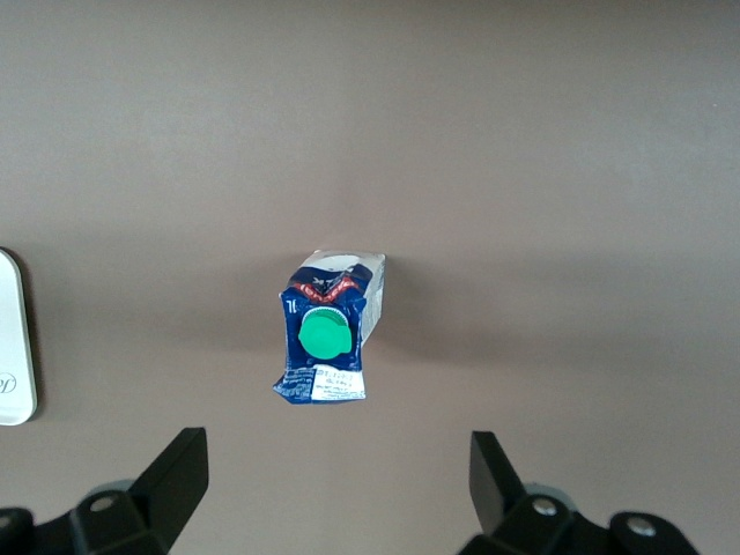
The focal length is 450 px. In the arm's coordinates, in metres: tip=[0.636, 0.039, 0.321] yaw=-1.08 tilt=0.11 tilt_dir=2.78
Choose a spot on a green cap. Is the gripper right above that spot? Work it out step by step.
Green cap: at (325, 335)
Where the gripper would land: (383, 282)
Error right in the image ≈ -0.028 m
Error up in the image ≈ 0.000 m
Image right, in the arm's axes = (cos(yaw), sin(yaw)) = (cos(-1.08), sin(-1.08)) = (0.471, -0.882)
Image up, in the arm's axes = (-sin(yaw), cos(yaw)) = (0.882, 0.471)
Move = error right × image right + error up × image up = -0.028 × (0.471, -0.882) + 0.000 × (0.882, 0.471) = (-0.013, 0.025) m
Goal = tip + move = (0.636, 0.039) + (-0.013, 0.025) = (0.623, 0.064) m
Length of the move = √((-0.013)² + 0.025²) = 0.028 m
Lined up (within 0.02 m)? 0.028 ≥ 0.02, so no
